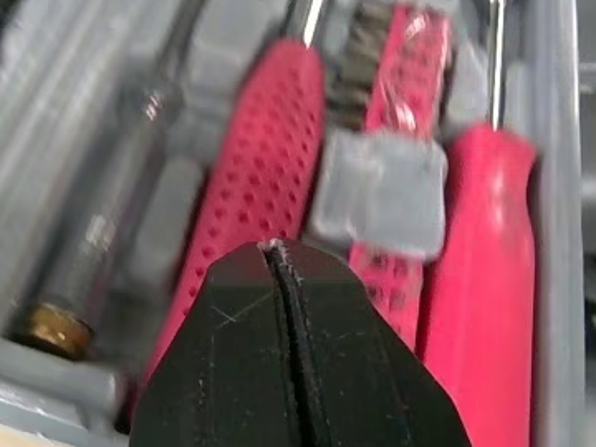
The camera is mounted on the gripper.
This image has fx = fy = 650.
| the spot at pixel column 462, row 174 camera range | 6.4 inches |
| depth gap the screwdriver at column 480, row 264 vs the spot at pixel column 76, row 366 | 1.2 inches |
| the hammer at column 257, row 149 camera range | 5.6 inches |
